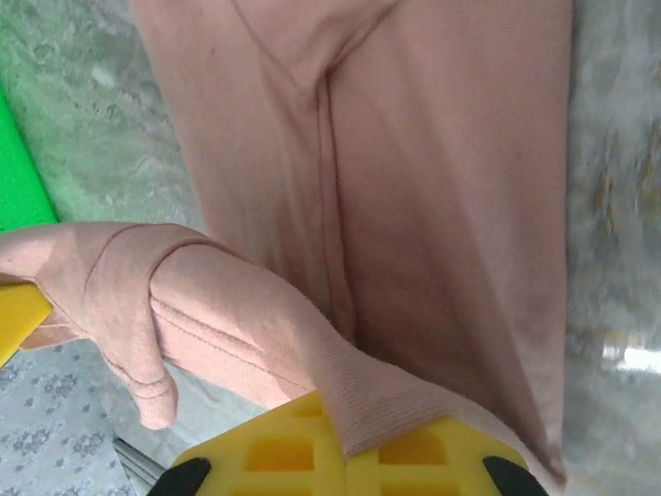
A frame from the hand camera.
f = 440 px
From the lens, the point at x=15, y=366 is about 0.684 metres away.
From the lens, the point at x=417, y=59 is about 0.159 metres away.
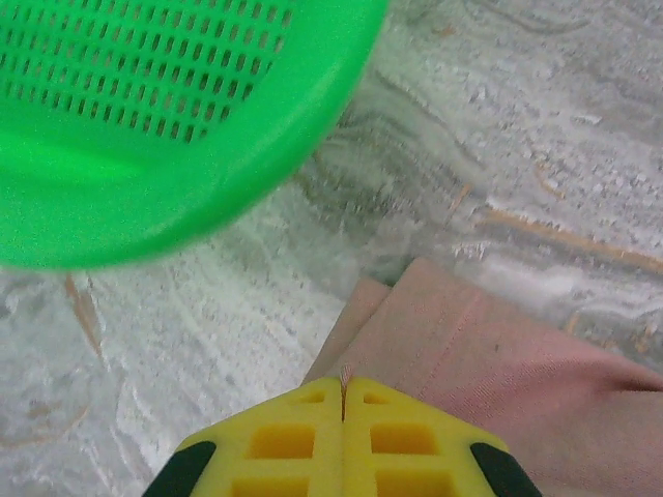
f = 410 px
From the lens, the point at x=456, y=319 is about 0.151 metres away.
From the lens, the point at x=321, y=196 is about 0.167 metres away.
